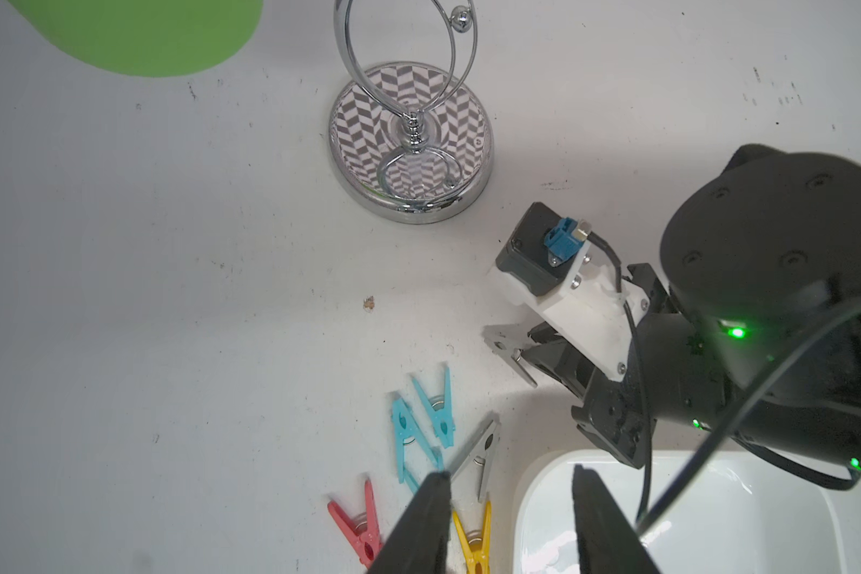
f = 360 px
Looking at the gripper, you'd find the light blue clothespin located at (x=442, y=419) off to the left in this shot.
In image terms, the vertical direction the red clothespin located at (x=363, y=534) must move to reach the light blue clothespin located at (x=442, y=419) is up.
